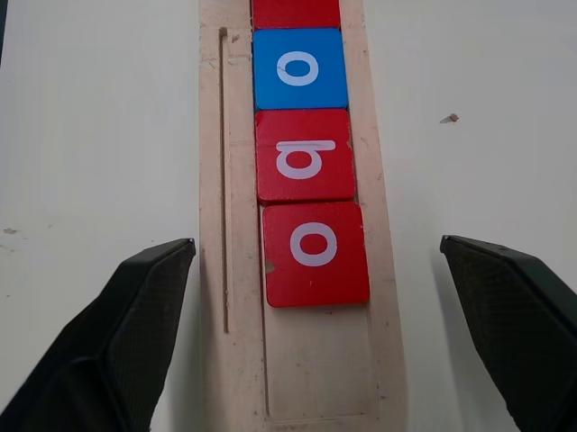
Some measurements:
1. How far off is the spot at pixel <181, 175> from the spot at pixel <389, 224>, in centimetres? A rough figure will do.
7
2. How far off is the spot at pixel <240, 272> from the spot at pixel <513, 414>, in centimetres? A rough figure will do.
7
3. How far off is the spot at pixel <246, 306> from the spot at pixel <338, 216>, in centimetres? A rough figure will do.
4
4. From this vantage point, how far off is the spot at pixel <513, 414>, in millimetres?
72
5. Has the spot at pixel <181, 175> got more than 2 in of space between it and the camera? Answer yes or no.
yes
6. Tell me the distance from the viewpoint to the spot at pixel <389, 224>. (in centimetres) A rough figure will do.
11
